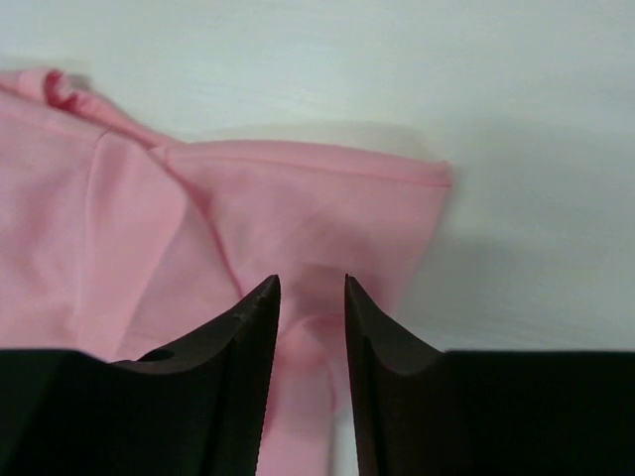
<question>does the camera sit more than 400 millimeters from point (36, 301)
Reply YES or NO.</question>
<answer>NO.</answer>
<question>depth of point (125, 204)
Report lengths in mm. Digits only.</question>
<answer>161</answer>
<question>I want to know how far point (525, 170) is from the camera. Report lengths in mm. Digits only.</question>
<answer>162</answer>
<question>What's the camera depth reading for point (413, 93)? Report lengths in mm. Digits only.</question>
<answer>165</answer>
